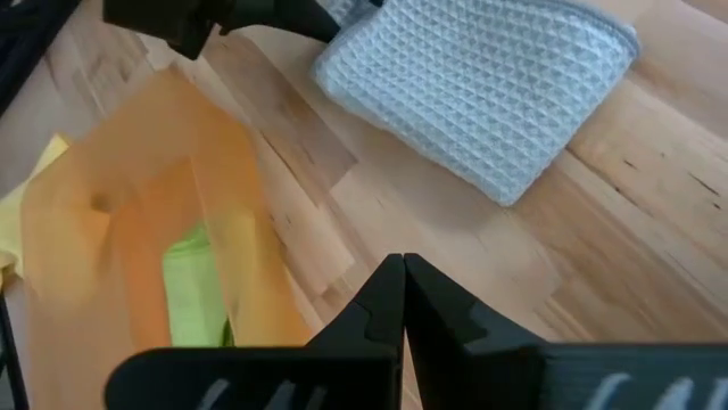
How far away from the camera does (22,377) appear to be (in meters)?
0.365

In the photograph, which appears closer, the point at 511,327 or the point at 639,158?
the point at 511,327

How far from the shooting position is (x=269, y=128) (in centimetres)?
28.8

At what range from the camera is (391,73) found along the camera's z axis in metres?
0.219

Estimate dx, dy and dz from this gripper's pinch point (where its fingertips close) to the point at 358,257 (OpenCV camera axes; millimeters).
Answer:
(-17, 15, 129)

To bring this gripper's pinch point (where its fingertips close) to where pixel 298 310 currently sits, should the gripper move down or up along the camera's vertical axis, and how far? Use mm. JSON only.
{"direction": "down", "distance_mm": 52}

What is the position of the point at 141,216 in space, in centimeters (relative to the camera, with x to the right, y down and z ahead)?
(-20.6, 0.9, 33.2)

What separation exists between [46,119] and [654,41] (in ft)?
1.937

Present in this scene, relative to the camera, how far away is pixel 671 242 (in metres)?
0.172

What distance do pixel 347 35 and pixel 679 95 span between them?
18.2cm

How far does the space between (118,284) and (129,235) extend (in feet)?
0.146

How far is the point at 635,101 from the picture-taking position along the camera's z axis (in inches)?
7.38

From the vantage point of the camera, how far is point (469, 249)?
0.210 metres

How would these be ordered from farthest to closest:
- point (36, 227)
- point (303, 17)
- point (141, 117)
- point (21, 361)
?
point (21, 361) → point (36, 227) → point (141, 117) → point (303, 17)

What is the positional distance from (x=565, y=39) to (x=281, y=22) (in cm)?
16.1

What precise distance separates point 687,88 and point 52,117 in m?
0.590

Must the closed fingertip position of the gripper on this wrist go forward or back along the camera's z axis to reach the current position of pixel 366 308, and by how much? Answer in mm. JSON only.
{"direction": "back", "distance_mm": 39}

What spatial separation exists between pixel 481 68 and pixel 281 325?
0.194 meters

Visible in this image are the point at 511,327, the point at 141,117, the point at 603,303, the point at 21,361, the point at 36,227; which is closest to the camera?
the point at 511,327

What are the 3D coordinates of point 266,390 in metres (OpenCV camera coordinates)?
(-0.010, 0.018, 0.036)

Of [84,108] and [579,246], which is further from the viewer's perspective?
[84,108]

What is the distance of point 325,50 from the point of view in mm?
230

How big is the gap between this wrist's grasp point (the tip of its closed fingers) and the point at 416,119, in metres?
0.117

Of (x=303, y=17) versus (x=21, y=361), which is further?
(x=21, y=361)

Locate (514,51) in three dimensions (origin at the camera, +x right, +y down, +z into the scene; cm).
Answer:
(7.7, -8.1, 19.2)

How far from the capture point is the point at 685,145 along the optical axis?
0.176m

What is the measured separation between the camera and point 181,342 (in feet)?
0.801
